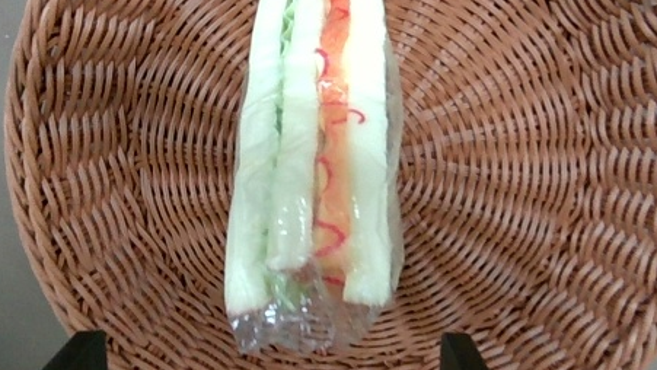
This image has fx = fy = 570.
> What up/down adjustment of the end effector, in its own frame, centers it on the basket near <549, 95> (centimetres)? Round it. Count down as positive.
-7
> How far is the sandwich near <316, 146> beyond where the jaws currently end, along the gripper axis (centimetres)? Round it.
2
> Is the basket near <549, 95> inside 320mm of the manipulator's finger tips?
Yes
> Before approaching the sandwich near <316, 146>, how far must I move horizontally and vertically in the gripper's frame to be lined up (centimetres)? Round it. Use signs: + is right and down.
[+1, -5]
